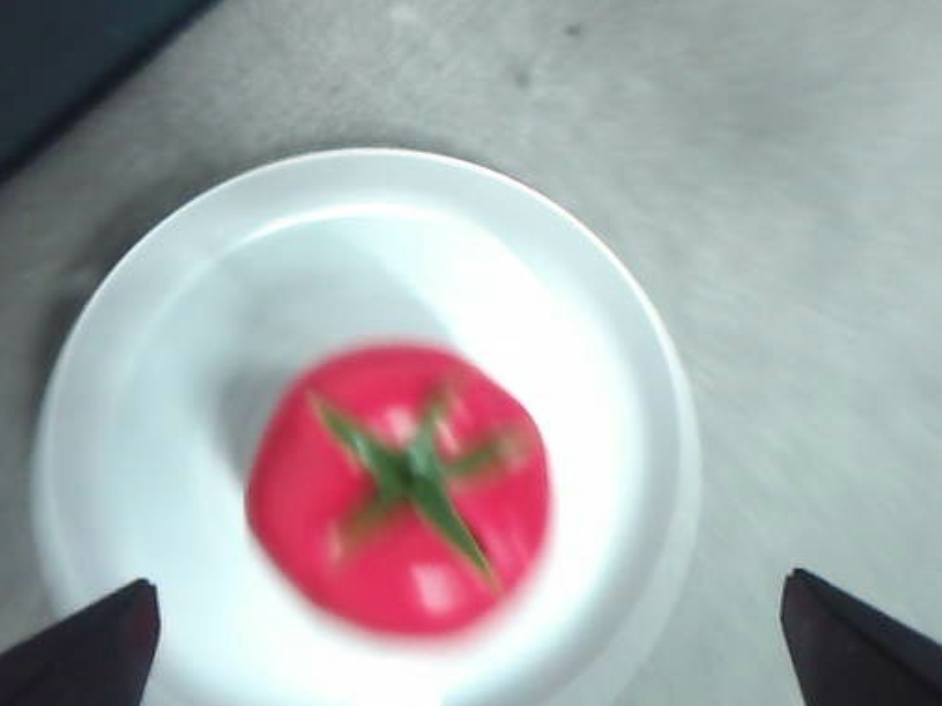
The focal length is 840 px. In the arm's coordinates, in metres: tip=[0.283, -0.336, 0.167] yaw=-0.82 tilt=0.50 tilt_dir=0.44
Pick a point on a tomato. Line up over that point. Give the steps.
Tomato: at (400, 495)
Going straight down, the gripper lands at: (421, 556)
Gap right in the picture ≈ -0.005 m
Gap up in the picture ≈ 0.015 m
Picture right, in the arm's axes = (cos(yaw), sin(yaw)) = (cos(-0.82), sin(-0.82)) = (0.682, -0.731)
Picture up, in the arm's axes = (-sin(yaw), cos(yaw)) = (0.731, 0.682)
Move = gap right × picture right + gap up × picture up = -0.005 × (0.682, -0.731) + 0.015 × (0.731, 0.682) = (0.008, 0.014) m
Target = tip + move = (0.283, -0.336) + (0.008, 0.014) = (0.291, -0.322) m
Distance to move = √(0.008² + 0.014²) = 0.016 m
Already lined up (within 0.02 m)? 0.016 < 0.02, so yes
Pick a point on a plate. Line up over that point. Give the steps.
Plate: at (322, 253)
Going straight down, the gripper lands at: (421, 556)
Gap right in the picture ≈ -0.026 m
Gap up in the picture ≈ 0.087 m
Picture right, in the arm's axes = (cos(yaw), sin(yaw)) = (cos(-0.82), sin(-0.82)) = (0.682, -0.731)
Picture up, in the arm's axes = (-sin(yaw), cos(yaw)) = (0.731, 0.682)
Move = gap right × picture right + gap up × picture up = -0.026 × (0.682, -0.731) + 0.087 × (0.731, 0.682) = (0.046, 0.078) m
Target = tip + move = (0.283, -0.336) + (0.046, 0.078) = (0.329, -0.258) m
Distance to move = √(0.046² + 0.078²) = 0.091 m
Already lined up (within 0.02 m)? 0.091 ≥ 0.02, so no
